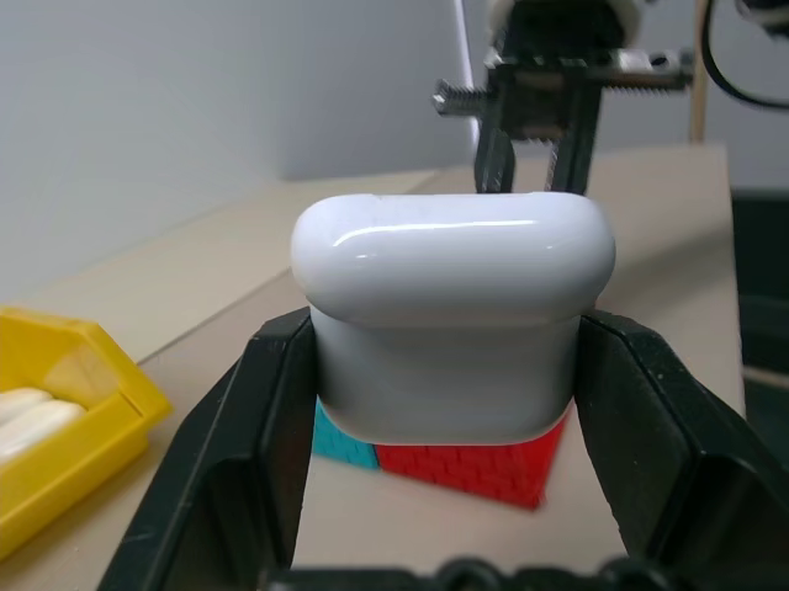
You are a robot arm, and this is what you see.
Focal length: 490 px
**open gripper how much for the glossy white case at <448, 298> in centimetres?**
4.5

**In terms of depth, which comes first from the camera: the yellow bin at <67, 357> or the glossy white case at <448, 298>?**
glossy white case

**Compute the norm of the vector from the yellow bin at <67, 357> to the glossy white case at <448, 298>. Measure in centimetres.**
28.0

